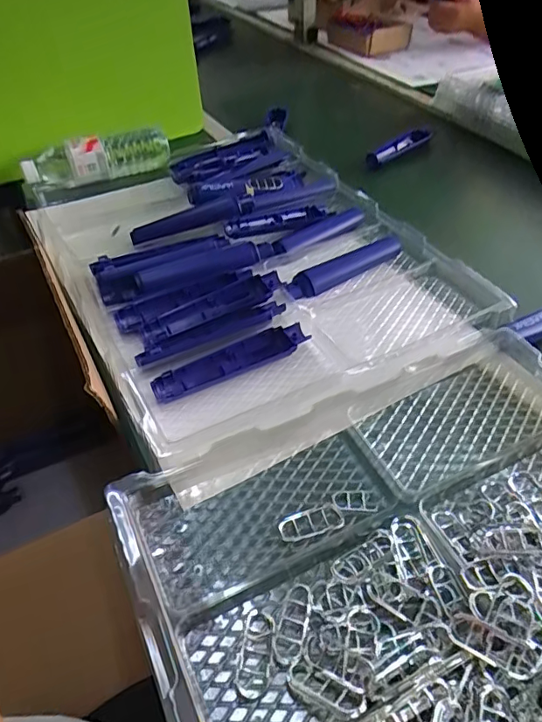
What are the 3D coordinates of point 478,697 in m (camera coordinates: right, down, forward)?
(0.123, 0.199, 0.307)

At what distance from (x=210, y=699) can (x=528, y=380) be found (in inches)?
16.16

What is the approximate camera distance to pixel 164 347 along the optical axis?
21.11 inches

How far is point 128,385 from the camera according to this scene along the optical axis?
51.3 cm

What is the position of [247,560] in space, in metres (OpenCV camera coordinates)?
(-0.018, 0.152, 0.396)

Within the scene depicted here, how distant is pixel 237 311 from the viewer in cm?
57.9

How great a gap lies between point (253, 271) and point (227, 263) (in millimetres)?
32

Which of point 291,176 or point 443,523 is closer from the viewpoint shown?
point 443,523

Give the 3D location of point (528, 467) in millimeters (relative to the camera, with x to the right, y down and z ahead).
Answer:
(226, 93, 457)

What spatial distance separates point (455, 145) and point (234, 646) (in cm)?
100.8

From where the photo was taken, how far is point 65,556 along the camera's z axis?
0.536 metres

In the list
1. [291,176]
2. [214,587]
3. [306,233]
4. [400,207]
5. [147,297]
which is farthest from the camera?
[400,207]

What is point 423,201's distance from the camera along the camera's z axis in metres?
1.090

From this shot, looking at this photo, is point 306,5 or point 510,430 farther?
point 306,5

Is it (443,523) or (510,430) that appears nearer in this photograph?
(443,523)

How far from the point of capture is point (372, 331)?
57.8 cm

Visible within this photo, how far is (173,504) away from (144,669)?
0.721 feet

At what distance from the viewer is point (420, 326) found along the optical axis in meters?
0.585

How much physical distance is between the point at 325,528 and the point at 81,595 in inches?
11.31

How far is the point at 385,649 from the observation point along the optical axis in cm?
34.4

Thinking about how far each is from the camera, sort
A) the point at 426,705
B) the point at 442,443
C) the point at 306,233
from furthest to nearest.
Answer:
the point at 306,233
the point at 442,443
the point at 426,705

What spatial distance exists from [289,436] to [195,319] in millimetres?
183

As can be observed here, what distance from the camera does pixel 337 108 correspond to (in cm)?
129.5
